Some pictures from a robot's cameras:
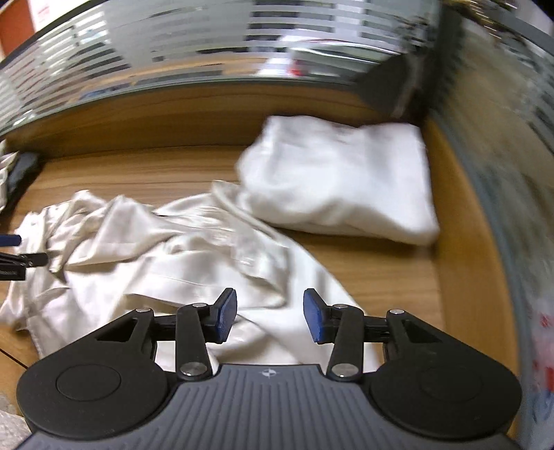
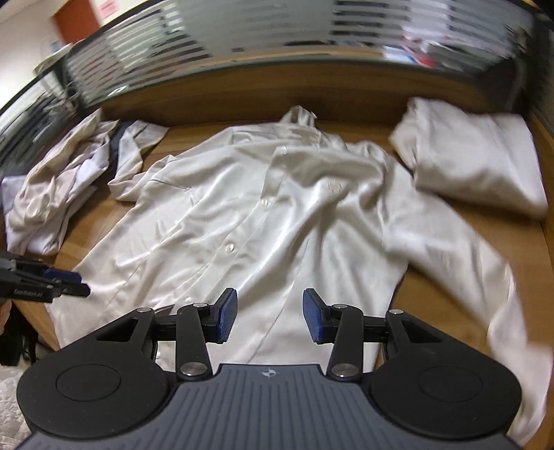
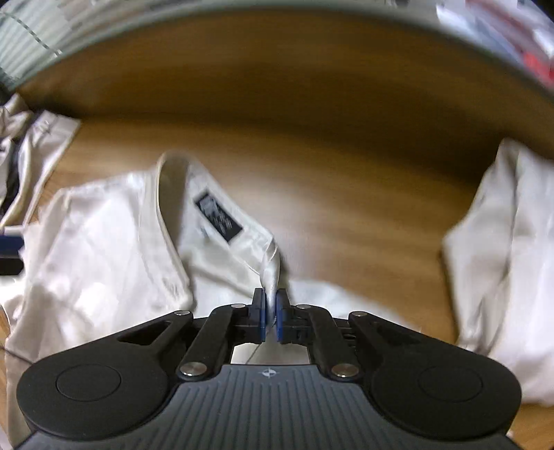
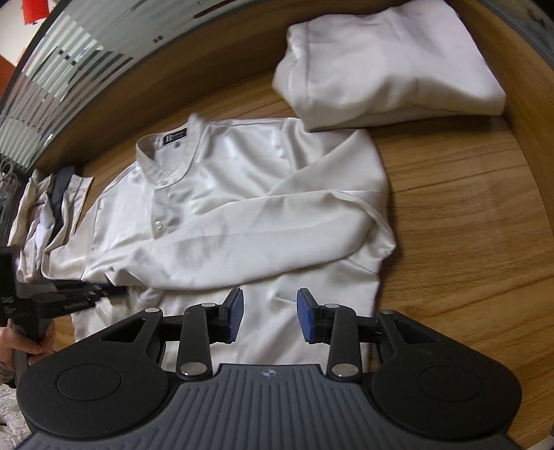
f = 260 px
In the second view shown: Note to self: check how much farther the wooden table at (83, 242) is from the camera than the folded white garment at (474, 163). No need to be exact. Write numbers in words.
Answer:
one hundred forty millimetres
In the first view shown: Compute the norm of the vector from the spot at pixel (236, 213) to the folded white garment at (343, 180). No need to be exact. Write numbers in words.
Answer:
one hundred thirty-four millimetres
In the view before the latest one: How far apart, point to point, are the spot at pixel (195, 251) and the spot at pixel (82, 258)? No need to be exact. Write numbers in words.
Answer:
one hundred thirty-nine millimetres
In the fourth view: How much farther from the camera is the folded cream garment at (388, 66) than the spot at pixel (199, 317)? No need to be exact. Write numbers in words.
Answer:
one hundred fifteen millimetres
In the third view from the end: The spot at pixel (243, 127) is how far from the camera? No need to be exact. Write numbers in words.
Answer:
four hundred seventy-three millimetres
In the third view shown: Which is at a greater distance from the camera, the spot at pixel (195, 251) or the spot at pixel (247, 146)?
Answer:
the spot at pixel (247, 146)
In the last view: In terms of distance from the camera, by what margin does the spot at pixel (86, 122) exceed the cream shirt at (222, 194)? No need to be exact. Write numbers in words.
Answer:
ninety-two millimetres
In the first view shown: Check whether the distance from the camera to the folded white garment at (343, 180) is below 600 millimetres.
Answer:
yes
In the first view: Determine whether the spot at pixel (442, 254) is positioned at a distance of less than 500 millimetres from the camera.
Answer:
yes
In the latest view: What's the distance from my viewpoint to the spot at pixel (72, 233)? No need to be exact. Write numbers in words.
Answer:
four hundred thirty-eight millimetres
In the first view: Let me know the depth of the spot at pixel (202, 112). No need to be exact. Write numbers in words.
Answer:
three hundred eighty millimetres
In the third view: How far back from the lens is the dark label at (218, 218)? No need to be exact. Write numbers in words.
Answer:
one hundred eighty-five millimetres
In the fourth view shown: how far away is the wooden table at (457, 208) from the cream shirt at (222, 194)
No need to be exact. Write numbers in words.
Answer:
two hundred fifty-nine millimetres
